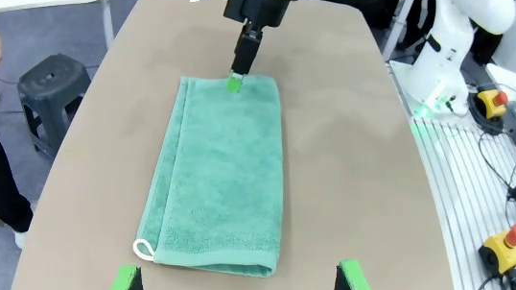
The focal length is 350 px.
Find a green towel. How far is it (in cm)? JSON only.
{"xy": [213, 212], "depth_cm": 45.0}
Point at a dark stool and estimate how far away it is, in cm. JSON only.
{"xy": [51, 90], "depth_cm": 123.0}
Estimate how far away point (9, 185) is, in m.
1.02
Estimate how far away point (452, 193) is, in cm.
68.9
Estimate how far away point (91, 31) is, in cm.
216.3
